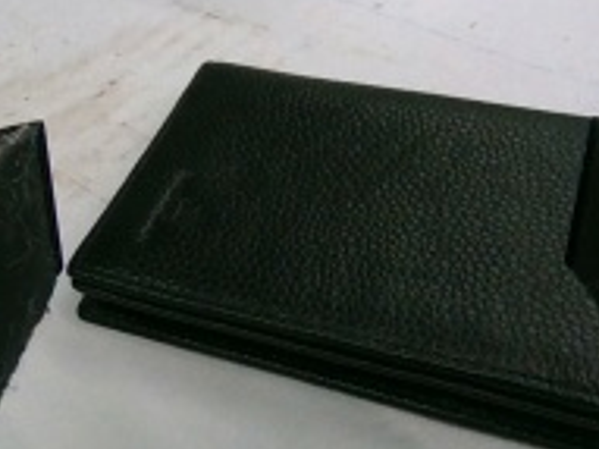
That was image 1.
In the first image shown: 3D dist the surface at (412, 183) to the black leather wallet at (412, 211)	1.0 cm.
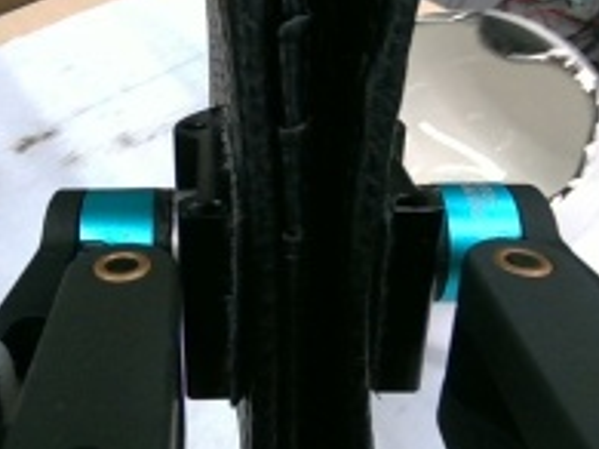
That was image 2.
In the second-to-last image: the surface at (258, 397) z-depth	15.3 cm.
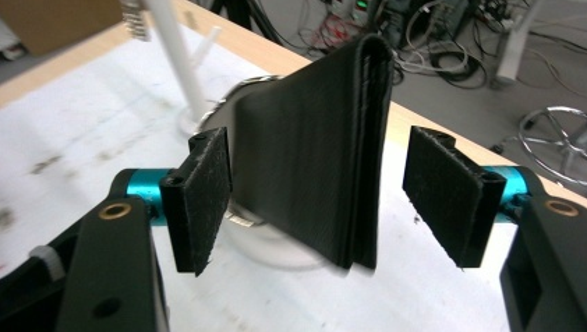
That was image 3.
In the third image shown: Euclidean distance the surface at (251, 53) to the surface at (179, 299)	35.2 cm.
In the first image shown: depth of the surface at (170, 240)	16.3 cm.
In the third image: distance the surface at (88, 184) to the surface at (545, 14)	214.3 cm.
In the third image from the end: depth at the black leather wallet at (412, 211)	16.6 cm.
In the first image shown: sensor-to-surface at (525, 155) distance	17.7 cm.
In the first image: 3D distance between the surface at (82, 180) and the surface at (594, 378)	14.6 cm.
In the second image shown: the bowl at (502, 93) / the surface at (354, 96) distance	25.3 cm.
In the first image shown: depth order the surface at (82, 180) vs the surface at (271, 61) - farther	The surface at (271, 61).
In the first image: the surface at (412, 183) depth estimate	17.2 cm.
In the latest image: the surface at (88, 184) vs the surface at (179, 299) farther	The surface at (88, 184).
